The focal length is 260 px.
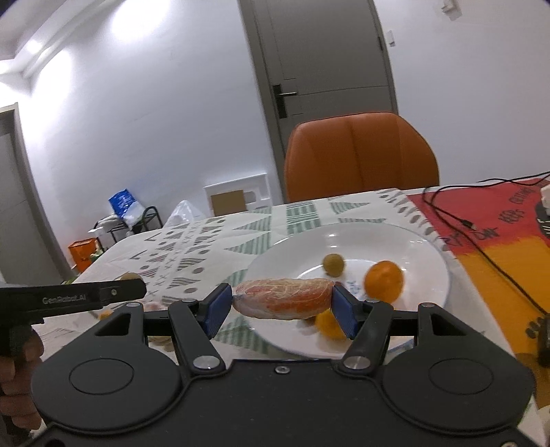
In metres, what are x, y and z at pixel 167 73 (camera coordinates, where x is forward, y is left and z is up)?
(1.425, 0.806, 1.070)

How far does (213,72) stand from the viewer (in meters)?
1.432

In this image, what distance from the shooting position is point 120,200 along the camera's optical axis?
1680 millimetres

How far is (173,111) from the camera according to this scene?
5.074 ft

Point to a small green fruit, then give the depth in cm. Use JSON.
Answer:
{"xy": [332, 264], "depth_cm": 27.6}

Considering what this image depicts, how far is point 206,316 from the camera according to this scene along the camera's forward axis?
0.310 ft

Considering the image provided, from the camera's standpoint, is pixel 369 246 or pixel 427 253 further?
pixel 369 246

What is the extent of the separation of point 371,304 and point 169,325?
7.7 centimetres

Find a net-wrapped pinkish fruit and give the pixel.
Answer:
(284,297)

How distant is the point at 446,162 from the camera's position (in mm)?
1040

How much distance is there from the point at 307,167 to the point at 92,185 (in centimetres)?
207.6

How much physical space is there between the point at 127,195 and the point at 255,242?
5.975ft

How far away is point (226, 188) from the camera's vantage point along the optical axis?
1.735 meters

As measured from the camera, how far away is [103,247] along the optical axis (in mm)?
1853

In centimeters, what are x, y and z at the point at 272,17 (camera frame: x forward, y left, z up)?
(125.5, 6.6, 136.7)

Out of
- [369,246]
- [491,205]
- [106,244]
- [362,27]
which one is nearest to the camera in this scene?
[369,246]

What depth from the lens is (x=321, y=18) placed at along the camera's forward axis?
1.243m

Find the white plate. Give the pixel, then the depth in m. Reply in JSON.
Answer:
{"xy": [406, 244], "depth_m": 0.264}

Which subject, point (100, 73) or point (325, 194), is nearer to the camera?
point (325, 194)

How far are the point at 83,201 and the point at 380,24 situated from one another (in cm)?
281.1
